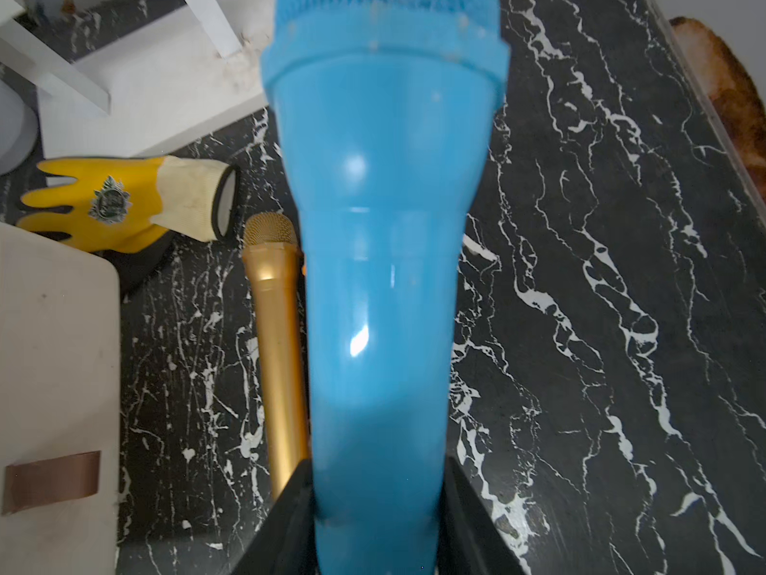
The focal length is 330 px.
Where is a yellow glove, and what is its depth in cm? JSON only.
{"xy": [133, 198], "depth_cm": 31.2}
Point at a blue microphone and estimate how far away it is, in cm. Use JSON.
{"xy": [384, 71], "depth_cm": 5.5}
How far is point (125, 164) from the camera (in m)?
0.316
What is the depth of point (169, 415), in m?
0.292
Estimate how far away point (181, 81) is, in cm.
34.8
